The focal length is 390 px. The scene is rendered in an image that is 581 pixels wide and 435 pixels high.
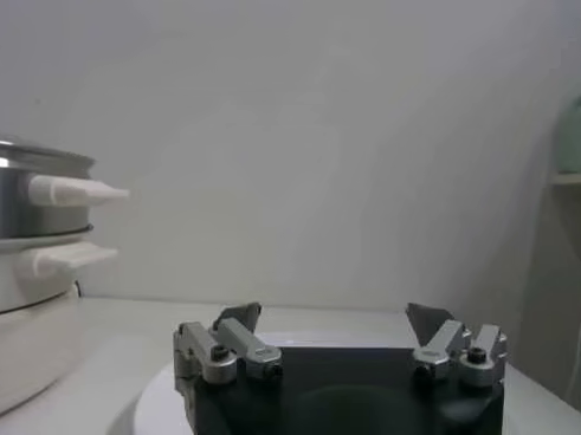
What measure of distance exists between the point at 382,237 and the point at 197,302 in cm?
35.9

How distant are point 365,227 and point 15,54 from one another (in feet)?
2.159

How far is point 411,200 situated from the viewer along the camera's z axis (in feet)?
2.362

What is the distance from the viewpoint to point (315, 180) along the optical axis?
70.3 cm

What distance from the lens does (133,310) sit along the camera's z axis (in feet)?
2.097

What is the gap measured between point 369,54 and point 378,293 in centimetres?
44.2

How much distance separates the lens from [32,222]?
1.082 ft

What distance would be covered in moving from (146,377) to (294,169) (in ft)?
1.355

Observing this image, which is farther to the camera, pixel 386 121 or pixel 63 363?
pixel 386 121

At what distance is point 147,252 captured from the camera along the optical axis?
69.1 cm

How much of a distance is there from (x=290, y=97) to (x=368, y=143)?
16.4 centimetres

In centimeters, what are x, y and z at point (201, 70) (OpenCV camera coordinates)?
(-15.1, -25.3, 67.6)

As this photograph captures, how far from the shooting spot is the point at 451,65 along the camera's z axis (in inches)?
27.93

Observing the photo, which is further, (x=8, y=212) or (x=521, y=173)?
(x=521, y=173)

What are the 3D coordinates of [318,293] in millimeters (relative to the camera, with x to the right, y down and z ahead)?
(54, 142, 718)

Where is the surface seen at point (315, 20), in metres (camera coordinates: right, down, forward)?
(0.045, -0.347, 0.680)

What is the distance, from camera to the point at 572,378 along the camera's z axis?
0.765m

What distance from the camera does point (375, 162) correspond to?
71.0cm

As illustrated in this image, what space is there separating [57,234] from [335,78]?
0.517m

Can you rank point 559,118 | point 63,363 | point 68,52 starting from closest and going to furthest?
point 63,363 < point 68,52 < point 559,118

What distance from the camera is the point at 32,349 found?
34.8 cm

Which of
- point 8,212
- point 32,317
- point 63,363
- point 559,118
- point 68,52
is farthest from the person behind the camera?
point 559,118
